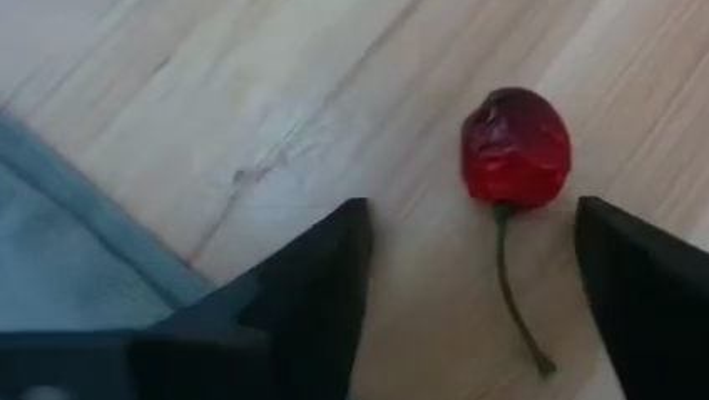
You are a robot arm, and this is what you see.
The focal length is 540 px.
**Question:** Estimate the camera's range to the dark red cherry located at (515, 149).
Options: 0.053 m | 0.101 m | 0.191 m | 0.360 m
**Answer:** 0.101 m

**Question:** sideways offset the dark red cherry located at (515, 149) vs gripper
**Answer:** 0.008 m to the right

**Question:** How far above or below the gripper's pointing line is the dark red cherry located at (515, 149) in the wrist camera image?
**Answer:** 0.017 m up

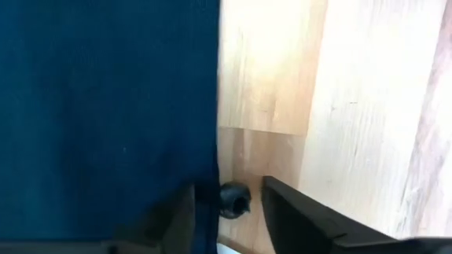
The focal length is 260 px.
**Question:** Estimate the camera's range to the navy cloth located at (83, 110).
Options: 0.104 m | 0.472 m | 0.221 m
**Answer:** 0.104 m

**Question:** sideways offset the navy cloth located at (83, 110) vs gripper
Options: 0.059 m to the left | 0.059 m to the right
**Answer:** 0.059 m to the left

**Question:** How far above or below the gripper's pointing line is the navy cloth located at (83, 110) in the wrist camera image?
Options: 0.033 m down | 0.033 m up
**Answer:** 0.033 m up

